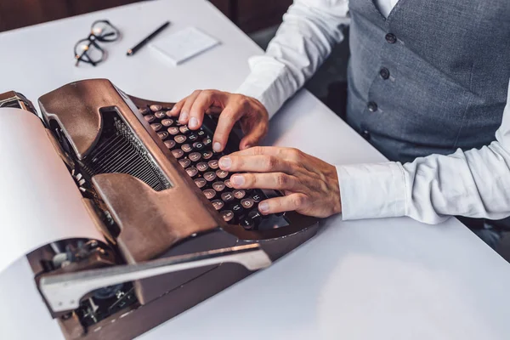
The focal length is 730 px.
> What's the depth of the typewriter keyboard in this frame? Report lengths in metres. Roughly is fine.
1.0
> How long would a straight line from the eyeglasses at (93, 41) to the typewriter keyboard at (206, 169) be? Report lengths in metres. Roughly is fine.
0.4
> what depth is the small notepad at
Report lengths in metres. Roughly is fine.
1.3
> How long would a straight line from the small notepad at (184, 44) to the surface at (442, 223) be? Report lengths in metres. Roughly is fine.
0.6
> closer to camera: the surface at (442, 223) or the pen?
surface at (442, 223)
> How far from the camera would you say the surface at (182, 55) is? Report lengths in metres. Roughly is fine.
1.3
